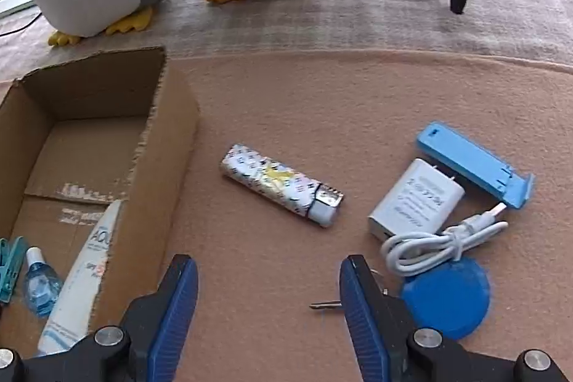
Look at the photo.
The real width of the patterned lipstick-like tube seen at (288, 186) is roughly 2 centimetres.
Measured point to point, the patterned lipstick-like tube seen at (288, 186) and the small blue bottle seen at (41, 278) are 19 centimetres apart.
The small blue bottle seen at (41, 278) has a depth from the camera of 23 centimetres.
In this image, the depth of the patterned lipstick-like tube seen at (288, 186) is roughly 23 centimetres.
